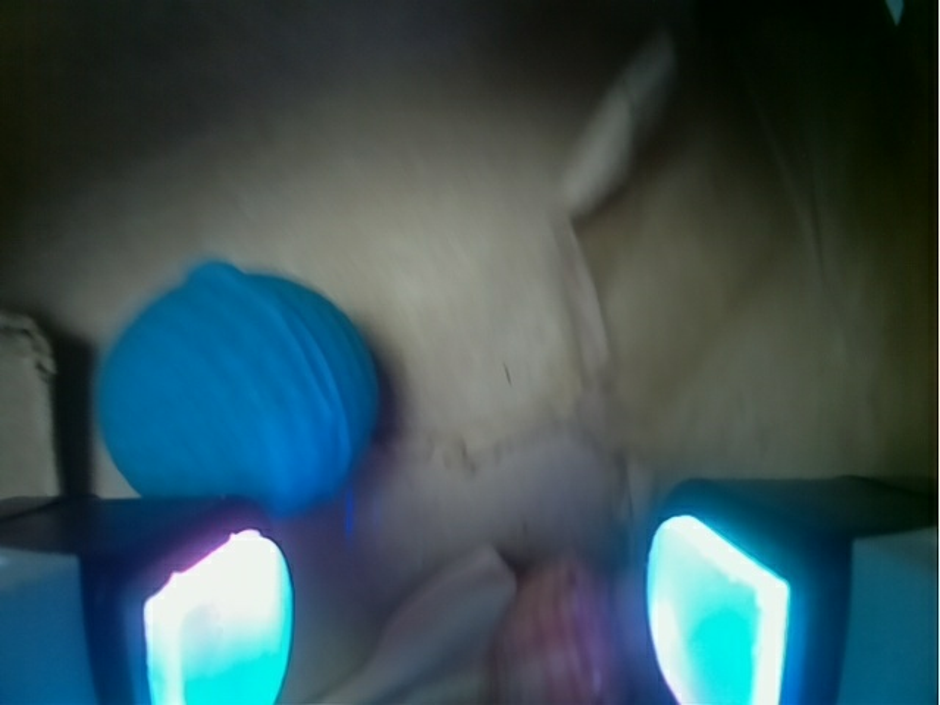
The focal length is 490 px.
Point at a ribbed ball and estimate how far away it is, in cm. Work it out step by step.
Position in the image: (237, 385)
Edge pixels: (223, 496), (253, 273)
Apparent size = sqrt((253 - 223)^2 + (496 - 273)^2) = 225 px
Physical size: about 3.2 cm
Distance from the camera = focal length * physical size / apparent size = 490 * 3.2 / 225 = 7.0 cm
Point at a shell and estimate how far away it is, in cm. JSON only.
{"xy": [554, 638], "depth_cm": 8.4}
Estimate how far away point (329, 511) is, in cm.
9.3
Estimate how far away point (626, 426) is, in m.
0.090
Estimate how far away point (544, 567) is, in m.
0.090
